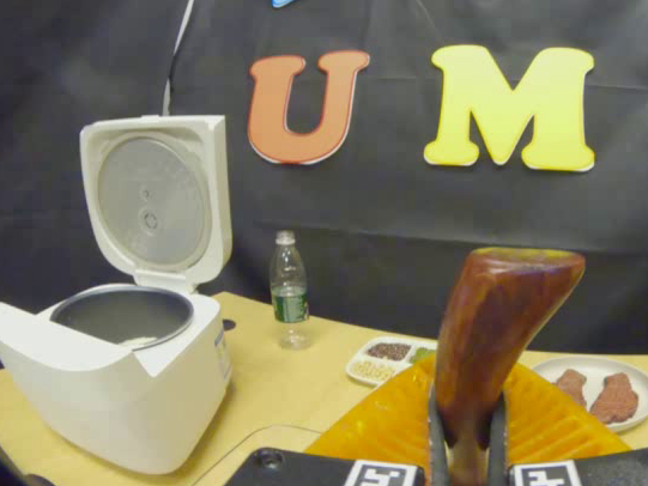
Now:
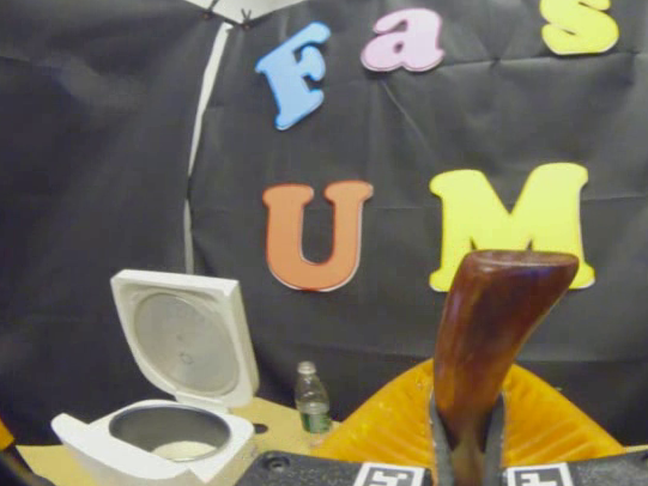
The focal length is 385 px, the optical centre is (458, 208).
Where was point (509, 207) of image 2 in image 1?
[513, 83]
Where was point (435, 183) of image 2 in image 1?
[437, 56]
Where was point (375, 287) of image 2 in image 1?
[364, 159]
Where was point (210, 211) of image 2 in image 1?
[191, 88]
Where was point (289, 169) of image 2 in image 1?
[281, 41]
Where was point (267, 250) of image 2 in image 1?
[249, 122]
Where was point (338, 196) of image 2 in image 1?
[332, 66]
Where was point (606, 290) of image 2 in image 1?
[607, 176]
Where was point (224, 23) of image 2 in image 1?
out of view
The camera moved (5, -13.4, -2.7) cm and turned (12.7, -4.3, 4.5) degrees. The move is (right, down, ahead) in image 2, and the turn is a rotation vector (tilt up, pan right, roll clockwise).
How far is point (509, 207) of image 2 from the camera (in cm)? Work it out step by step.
In image 1: (513, 83)
Lens distortion: too large to triangulate
Estimated depth ~ 89.9 cm
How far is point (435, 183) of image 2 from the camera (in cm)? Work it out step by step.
In image 1: (437, 56)
Lens distortion: too large to triangulate
Estimated depth ~ 94.5 cm
